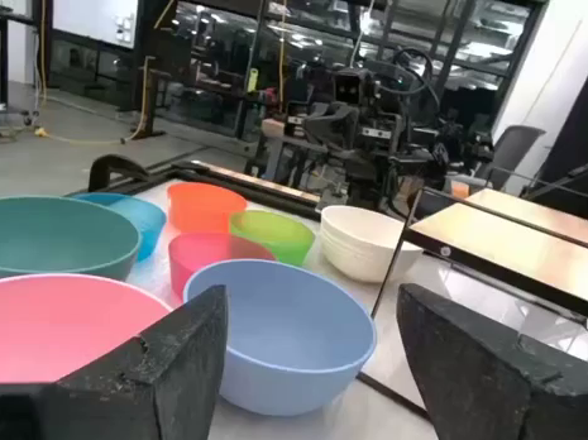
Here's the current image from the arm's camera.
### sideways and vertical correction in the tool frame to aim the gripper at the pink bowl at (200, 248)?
Shift 9.9 cm to the left and 12.5 cm down.

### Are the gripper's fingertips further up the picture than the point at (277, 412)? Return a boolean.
True.

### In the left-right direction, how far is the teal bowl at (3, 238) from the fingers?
Should be 25.8 cm to the left.

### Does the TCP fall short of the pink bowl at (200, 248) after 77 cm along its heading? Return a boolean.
False

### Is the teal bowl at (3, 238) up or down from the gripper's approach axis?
The gripper should go down.

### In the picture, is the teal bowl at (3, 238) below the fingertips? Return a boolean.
False.

